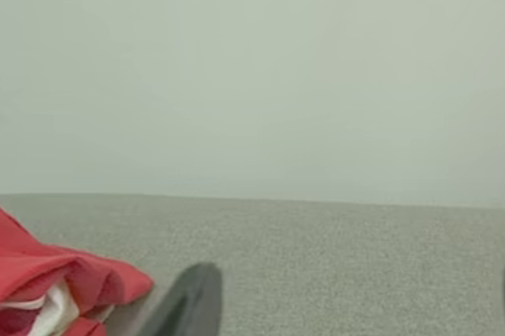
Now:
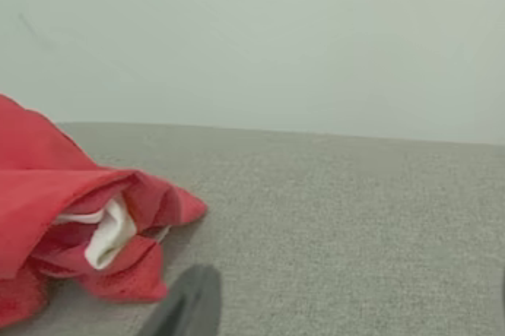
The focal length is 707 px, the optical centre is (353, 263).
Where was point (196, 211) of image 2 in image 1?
[141, 287]
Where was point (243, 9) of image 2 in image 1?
[191, 80]
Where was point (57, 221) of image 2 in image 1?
out of view
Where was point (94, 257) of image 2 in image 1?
out of view
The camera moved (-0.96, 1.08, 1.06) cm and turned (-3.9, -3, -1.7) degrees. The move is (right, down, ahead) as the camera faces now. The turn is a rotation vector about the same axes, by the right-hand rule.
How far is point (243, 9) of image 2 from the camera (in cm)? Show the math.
Match in image 1: (191, 80)
Lens distortion: small
With the camera's turn undone = (191, 80) rotated by (3.9, 3, 1.7) degrees = (233, 26)
Parallax in y = 26 - 9 = 17 px
Pixels from centre = 26 - 263 = -237 px
Depth = (focal length * move down - pixels from centre * move ahead) / parallax = (707 * 1.08 - (-237) * 1.06) / 17 = (763.56 - (-251.22)) / 17 = 1014.78 / 17 = 59.7 cm
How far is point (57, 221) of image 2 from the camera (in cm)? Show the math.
Match in image 1: out of view, so can't triangulate
Depth: about 25.5 cm
